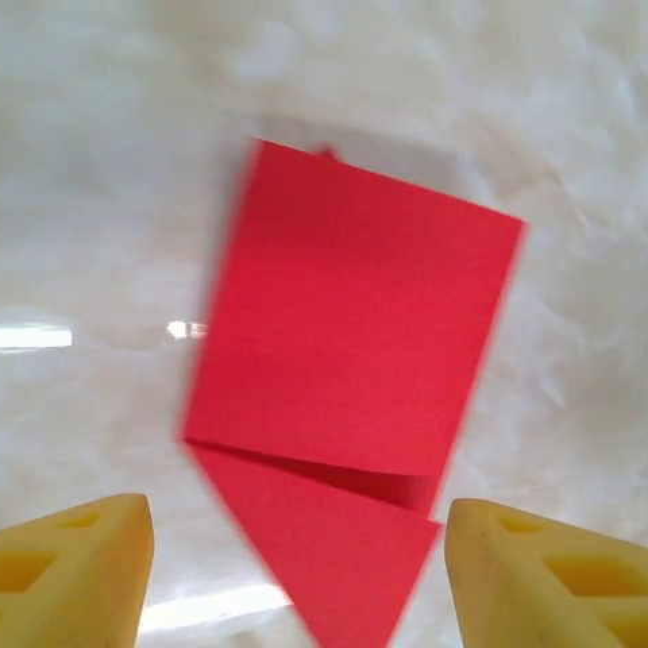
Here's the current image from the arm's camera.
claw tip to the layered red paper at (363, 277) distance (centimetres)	9.6
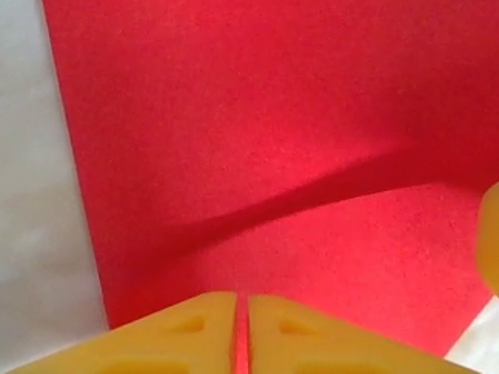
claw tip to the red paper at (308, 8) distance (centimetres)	5.8
